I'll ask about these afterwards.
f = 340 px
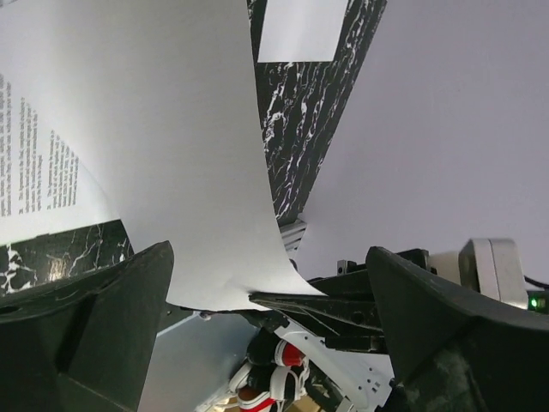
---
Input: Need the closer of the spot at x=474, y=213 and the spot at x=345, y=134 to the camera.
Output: the spot at x=474, y=213
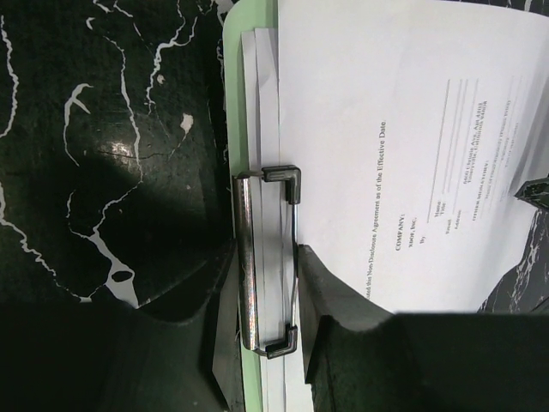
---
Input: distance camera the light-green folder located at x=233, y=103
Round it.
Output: 0.13 meters
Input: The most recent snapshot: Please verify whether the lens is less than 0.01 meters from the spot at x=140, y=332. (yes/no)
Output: no
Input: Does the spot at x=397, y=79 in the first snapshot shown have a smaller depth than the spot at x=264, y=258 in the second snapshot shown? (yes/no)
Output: no
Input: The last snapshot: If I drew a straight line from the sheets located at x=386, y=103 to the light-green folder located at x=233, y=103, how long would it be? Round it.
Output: 0.08 meters
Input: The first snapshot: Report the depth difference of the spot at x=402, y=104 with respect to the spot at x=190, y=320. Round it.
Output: 0.10 meters
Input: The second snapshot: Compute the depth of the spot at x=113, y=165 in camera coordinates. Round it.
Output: 0.12 meters
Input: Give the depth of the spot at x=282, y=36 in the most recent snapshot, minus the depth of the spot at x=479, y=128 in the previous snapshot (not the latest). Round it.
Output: -0.52 meters
